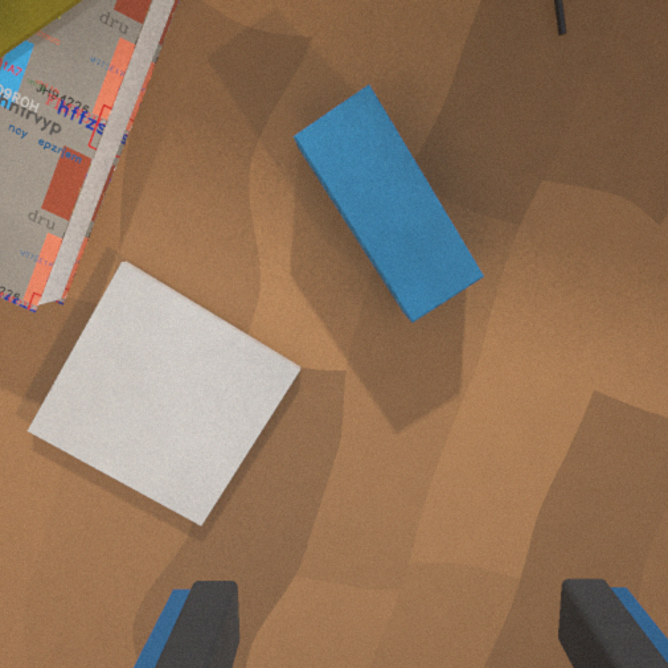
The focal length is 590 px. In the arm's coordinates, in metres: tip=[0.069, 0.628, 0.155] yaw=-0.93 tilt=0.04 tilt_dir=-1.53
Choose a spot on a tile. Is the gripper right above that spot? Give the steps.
Tile: at (163, 394)
Where the gripper would land: (362, 402)
Error right in the image ≈ -0.088 m
Error up in the image ≈ 0.006 m
Image right, in the arm's axes = (cos(yaw), sin(yaw)) = (cos(-0.93), sin(-0.93)) = (0.598, -0.802)
Image up, in the arm's axes = (-sin(yaw), cos(yaw)) = (0.802, 0.598)
Move = error right × image right + error up × image up = -0.088 × (0.598, -0.802) + 0.006 × (0.802, 0.598) = (-0.048, 0.074) m
Goal = tip + move = (0.069, 0.628) + (-0.048, 0.074) = (0.021, 0.702) m
Distance to move = √((-0.048)² + 0.074²) = 0.088 m
Lined up (within 0.02 m)? 0.088 ≥ 0.02, so no
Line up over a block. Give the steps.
Block: at (388, 204)
Where the gripper would land: (362, 402)
Error right in the image ≈ 0.008 m
Error up in the image ≈ 0.085 m
Image right, in the arm's axes = (cos(yaw), sin(yaw)) = (cos(-0.93), sin(-0.93)) = (0.598, -0.802)
Image up, in the arm's axes = (-sin(yaw), cos(yaw)) = (0.802, 0.598)
Move = error right × image right + error up × image up = 0.008 × (0.598, -0.802) + 0.085 × (0.802, 0.598) = (0.073, 0.044) m
Goal = tip + move = (0.069, 0.628) + (0.073, 0.044) = (0.142, 0.672) m
Distance to move = √(0.073² + 0.044²) = 0.085 m
Lined up before the move (within 0.02 m)? 0.085 ≥ 0.02, so no
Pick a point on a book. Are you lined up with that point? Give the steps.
Book: at (11, 146)
Where the gripper would land: (362, 402)
Error right in the image ≈ -0.132 m
Error up in the image ≈ 0.107 m
Image right, in the arm's axes = (cos(yaw), sin(yaw)) = (cos(-0.93), sin(-0.93)) = (0.598, -0.802)
Image up, in the arm's axes = (-sin(yaw), cos(yaw)) = (0.802, 0.598)
Move = error right × image right + error up × image up = -0.132 × (0.598, -0.802) + 0.107 × (0.802, 0.598) = (0.007, 0.170) m
Goal = tip + move = (0.069, 0.628) + (0.007, 0.170) = (0.076, 0.798) m
Distance to move = √(0.007² + 0.170²) = 0.170 m
Lined up (within 0.02 m)? 0.170 ≥ 0.02, so no
